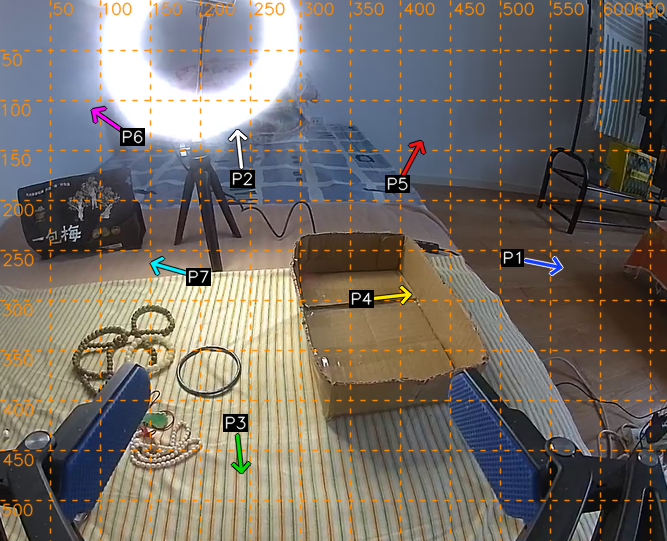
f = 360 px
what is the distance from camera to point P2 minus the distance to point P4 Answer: Around 713 mm.
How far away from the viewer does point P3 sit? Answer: Around 276 mm.
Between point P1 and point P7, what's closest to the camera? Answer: Point P7.
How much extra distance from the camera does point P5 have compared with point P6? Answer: Around 891 mm.
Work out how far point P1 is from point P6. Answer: Around 1893 mm.
